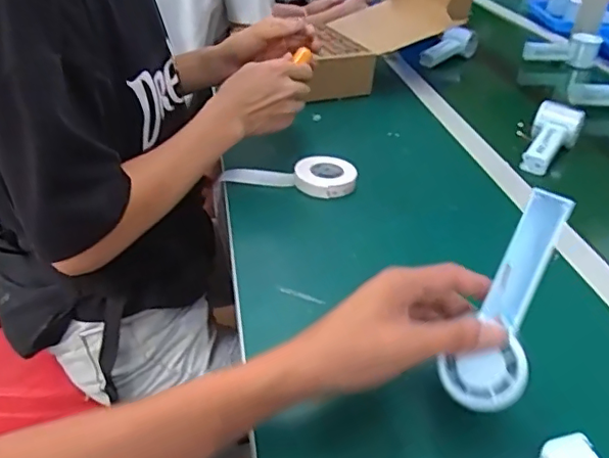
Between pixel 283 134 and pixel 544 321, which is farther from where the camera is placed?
pixel 283 134

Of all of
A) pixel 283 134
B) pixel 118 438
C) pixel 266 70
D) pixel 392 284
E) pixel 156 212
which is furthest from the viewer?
pixel 283 134

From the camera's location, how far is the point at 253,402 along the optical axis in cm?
36.4

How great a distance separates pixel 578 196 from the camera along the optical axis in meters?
1.777

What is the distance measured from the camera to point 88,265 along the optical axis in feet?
1.795

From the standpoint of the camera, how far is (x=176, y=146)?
608mm

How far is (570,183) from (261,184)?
1.393 meters

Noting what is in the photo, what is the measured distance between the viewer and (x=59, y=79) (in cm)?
48.8

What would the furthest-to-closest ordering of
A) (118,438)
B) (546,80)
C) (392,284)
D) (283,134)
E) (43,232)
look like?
(546,80), (283,134), (43,232), (392,284), (118,438)

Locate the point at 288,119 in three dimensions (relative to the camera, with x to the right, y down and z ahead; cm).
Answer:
(-1.9, -13.3, 69.2)

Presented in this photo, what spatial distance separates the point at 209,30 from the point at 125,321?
0.586 metres

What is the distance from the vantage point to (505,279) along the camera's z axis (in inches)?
15.49

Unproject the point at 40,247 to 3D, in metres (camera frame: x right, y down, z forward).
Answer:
(-0.249, 0.018, 0.538)

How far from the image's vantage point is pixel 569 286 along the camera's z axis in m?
0.391

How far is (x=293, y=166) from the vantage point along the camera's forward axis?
28.23 inches

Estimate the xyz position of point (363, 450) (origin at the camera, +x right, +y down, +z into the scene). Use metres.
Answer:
(0.043, 0.161, 0.415)

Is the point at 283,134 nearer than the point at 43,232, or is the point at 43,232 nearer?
the point at 43,232

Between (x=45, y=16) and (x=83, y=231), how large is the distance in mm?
201

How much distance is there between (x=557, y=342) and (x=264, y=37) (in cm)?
52.5

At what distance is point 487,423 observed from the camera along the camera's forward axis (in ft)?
1.350

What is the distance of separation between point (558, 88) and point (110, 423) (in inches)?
46.01

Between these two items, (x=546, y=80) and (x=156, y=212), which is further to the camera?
(x=546, y=80)

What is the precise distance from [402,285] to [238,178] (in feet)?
1.172
